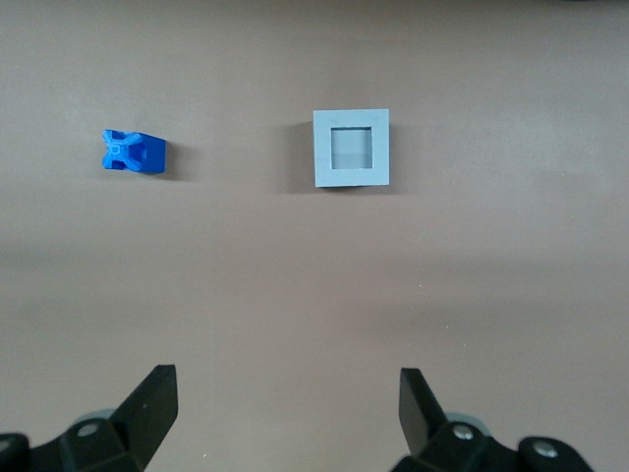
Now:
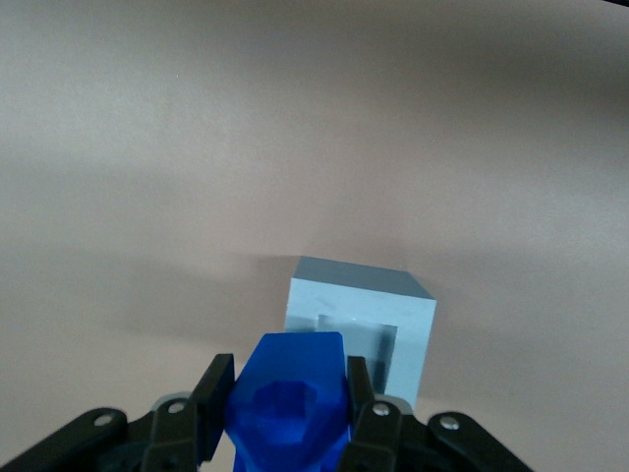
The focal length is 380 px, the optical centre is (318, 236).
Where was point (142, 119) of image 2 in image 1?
[204, 56]
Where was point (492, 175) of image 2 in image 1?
[410, 52]
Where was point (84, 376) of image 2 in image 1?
[196, 219]
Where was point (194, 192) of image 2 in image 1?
[242, 94]
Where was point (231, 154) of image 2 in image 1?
[259, 68]
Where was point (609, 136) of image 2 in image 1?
[471, 17]
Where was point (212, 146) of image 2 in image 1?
[248, 64]
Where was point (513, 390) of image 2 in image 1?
[449, 179]
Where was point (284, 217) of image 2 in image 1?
[297, 99]
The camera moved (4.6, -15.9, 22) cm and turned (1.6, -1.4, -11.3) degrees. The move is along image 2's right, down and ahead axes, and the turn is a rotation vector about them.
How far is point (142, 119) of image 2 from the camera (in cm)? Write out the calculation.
Same point in image 1: (204, 56)
Lens distortion: small
Corrected for the turn = (204, 56) rotated by (-1.6, 1.4, 11.3) degrees = (251, 52)
Disparity in x = 251 - 142 = 109 px
Pixels from centre = 251 - 318 = -67 px
Depth = (focal length * move right - pixels from centre * move ahead) / disparity = (380 * 4.6 - (-67) * 22) / 109 = (1748 - (-1474)) / 109 = 3222 / 109 = 29.6 cm
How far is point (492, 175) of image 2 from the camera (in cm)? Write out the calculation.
Same point in image 1: (410, 52)
Lens distortion: small
Corrected for the turn = (410, 52) rotated by (-1.6, 1.4, 11.3) degrees = (452, 86)
Disparity in y = 86 - 175 = -89 px
Pixels from centre = 86 - 236 = -150 px
Depth = (focal length * move down - pixels from centre * move ahead) / disparity = (380 * (-15.9) - (-150) * 22) / (-89) = (-6042 - (-3300)) / (-89) = -2742 / (-89) = 30.8 cm
